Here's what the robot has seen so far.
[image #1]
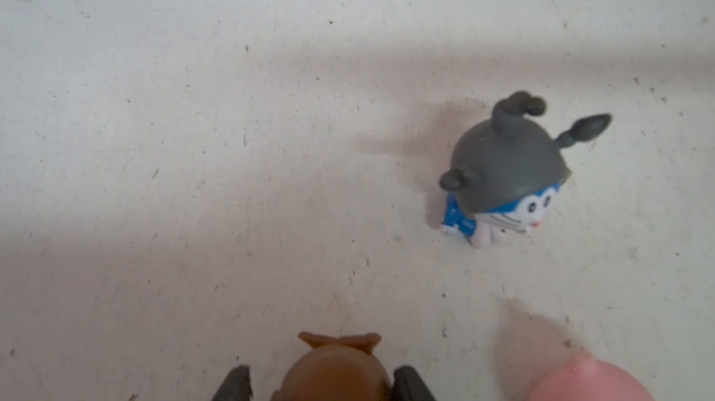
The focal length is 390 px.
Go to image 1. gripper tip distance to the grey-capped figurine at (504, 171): 68 mm.
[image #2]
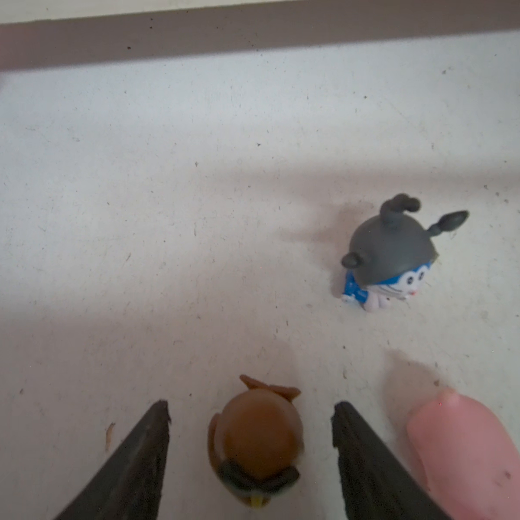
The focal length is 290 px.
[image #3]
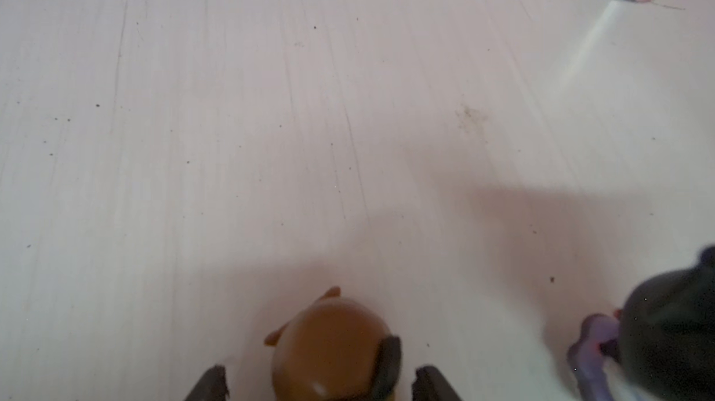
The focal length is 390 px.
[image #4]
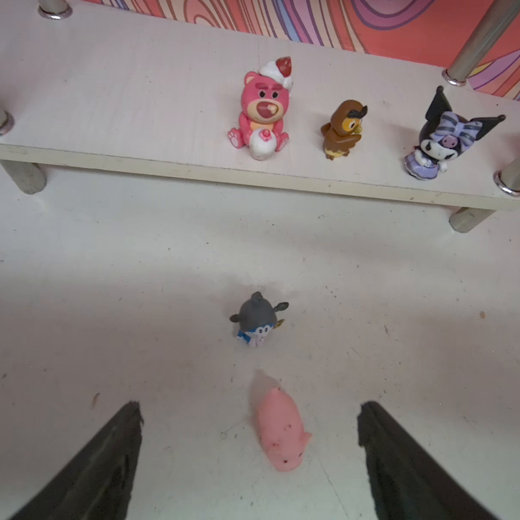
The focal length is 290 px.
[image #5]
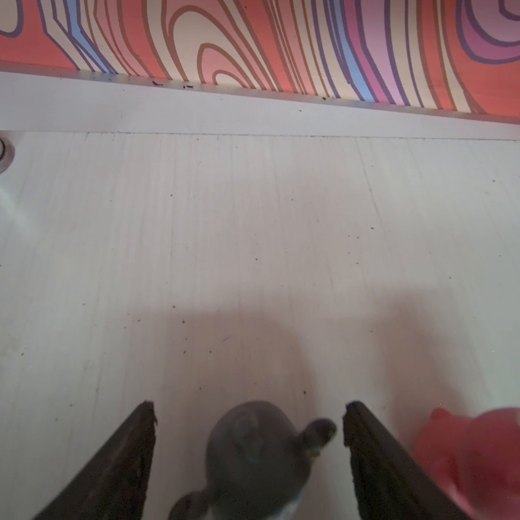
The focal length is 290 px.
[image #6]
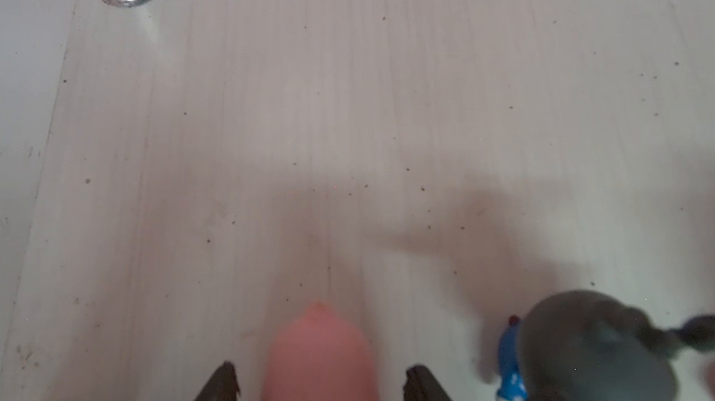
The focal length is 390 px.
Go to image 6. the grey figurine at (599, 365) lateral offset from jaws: 55 mm to the right.
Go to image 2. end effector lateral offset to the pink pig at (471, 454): 70 mm to the right.
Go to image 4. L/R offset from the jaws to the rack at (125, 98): 109 mm to the left.
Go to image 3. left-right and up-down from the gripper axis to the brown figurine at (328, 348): 2 mm to the right, then 26 mm up.
